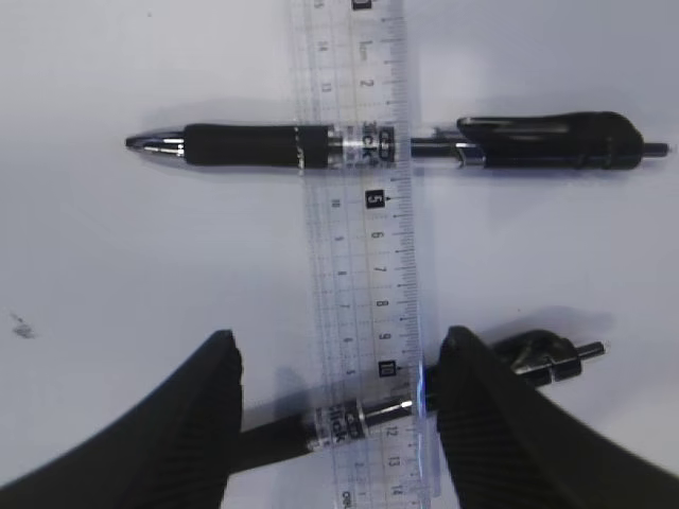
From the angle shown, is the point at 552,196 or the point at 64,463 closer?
the point at 64,463

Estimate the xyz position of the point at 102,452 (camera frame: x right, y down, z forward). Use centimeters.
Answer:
(-3.3, 3.0, 7.2)

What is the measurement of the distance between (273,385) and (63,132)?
3.74 inches

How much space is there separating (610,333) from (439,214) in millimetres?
66

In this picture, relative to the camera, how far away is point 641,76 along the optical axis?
0.481ft

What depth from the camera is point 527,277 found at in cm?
15.7

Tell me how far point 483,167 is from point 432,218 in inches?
0.82

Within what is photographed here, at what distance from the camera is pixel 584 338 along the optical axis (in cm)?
16.2

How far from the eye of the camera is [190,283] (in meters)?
0.15

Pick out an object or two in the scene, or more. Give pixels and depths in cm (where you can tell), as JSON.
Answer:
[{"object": "white desk", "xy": [128, 264], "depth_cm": 15.3}, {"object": "clear ruler", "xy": [367, 264]}]

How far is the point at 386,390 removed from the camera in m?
0.15

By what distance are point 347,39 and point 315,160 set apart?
3.2cm

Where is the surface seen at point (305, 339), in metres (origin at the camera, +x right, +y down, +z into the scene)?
(-0.011, 0.032, 0.159)

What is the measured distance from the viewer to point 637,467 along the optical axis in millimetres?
67

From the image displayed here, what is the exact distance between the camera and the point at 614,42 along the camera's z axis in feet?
0.47

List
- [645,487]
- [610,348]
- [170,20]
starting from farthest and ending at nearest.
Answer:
[610,348], [170,20], [645,487]

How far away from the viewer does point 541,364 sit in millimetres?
155

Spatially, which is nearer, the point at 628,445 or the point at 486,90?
the point at 486,90
